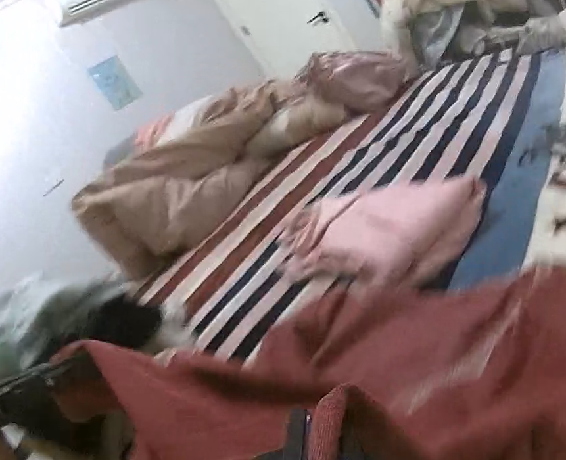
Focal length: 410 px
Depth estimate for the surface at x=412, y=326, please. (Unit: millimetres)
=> ~317 millimetres
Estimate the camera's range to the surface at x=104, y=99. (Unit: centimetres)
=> ~262.0 centimetres
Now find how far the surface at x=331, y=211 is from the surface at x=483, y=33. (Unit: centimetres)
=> ~156.1 centimetres
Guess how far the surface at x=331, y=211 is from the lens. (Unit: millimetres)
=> ~547 millimetres
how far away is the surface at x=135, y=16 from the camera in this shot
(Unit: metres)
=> ~2.861 metres
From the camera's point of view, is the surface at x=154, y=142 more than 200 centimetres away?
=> no
